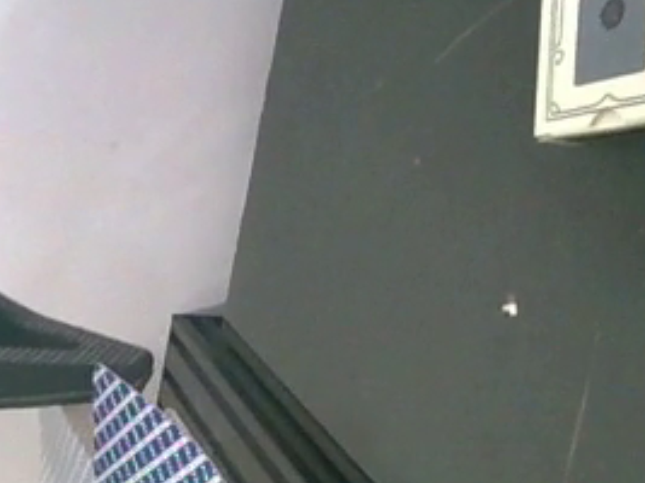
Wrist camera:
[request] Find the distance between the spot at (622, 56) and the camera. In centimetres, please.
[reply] 30.1
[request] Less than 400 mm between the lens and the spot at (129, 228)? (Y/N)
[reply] N.
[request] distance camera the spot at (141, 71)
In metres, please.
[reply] 0.607
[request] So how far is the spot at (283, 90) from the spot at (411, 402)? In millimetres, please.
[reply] 209
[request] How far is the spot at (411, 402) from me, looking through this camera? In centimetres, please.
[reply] 41.7
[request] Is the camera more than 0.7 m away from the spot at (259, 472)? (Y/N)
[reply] N.
